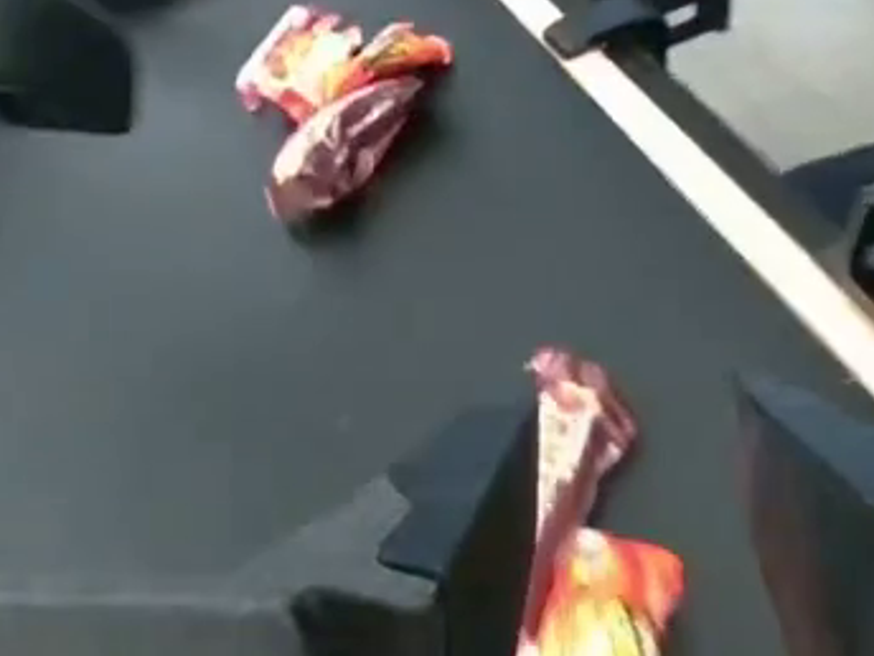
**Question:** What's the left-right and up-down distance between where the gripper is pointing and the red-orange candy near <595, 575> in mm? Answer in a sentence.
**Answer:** Lining the jaws up with the red-orange candy near <595, 575> requires a translation of 2 millimeters left and 98 millimeters down.

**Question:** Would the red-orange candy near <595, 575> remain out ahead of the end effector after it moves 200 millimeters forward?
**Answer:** no

